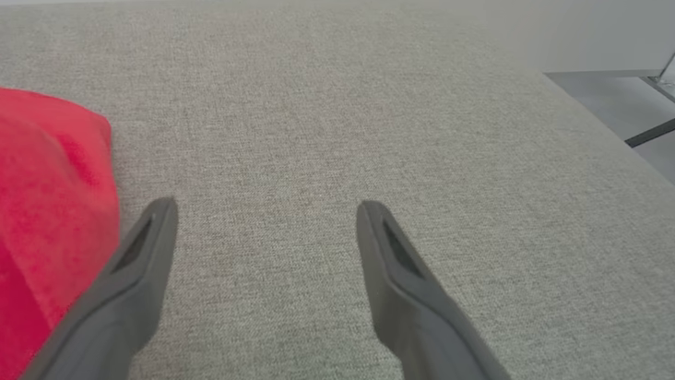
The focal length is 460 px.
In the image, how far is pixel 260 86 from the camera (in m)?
0.262

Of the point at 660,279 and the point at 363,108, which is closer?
the point at 660,279

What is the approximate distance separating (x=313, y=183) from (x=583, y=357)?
118mm

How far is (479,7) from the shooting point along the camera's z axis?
800 mm

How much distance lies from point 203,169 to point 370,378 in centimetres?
10.9

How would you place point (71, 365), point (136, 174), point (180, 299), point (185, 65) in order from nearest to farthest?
point (71, 365) → point (180, 299) → point (136, 174) → point (185, 65)

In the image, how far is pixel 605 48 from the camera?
967 mm

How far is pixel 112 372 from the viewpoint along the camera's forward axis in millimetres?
71

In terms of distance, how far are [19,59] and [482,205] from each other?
0.269 meters

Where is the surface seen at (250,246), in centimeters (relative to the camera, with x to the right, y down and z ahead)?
(-3.5, 2.3, 18.2)

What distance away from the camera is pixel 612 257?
221 mm

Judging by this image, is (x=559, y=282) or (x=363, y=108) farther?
(x=363, y=108)

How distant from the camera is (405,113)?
27.0 centimetres

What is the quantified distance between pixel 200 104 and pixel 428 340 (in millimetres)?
196

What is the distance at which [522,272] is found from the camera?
0.660 ft

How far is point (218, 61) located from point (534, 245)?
19.9 centimetres

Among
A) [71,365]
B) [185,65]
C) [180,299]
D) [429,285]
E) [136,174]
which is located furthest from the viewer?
[185,65]

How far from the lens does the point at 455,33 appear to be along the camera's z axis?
386 millimetres

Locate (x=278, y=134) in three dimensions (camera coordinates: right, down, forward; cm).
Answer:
(-3.0, -2.8, 23.2)

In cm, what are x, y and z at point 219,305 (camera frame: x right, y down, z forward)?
(-4.2, 4.1, 16.4)

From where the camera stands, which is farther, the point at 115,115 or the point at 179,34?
the point at 179,34

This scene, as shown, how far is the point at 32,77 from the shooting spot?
0.228 meters

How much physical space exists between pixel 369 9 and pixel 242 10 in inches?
4.53
